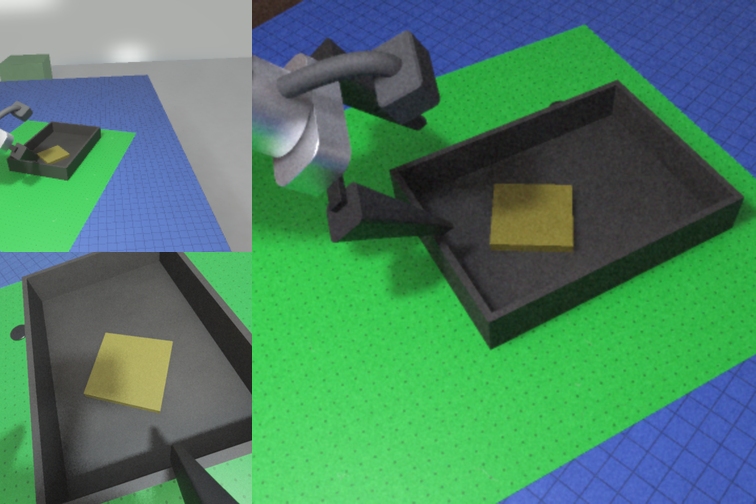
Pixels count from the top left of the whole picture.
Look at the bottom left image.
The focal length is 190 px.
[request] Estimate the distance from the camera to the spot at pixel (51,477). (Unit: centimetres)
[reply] 12.8
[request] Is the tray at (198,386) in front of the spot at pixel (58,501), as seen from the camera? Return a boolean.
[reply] False
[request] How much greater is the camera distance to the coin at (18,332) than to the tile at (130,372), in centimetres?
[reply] 4.9
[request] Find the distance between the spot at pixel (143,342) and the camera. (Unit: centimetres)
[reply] 18.1
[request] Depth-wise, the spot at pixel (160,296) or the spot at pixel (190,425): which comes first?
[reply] spot at pixel (190,425)
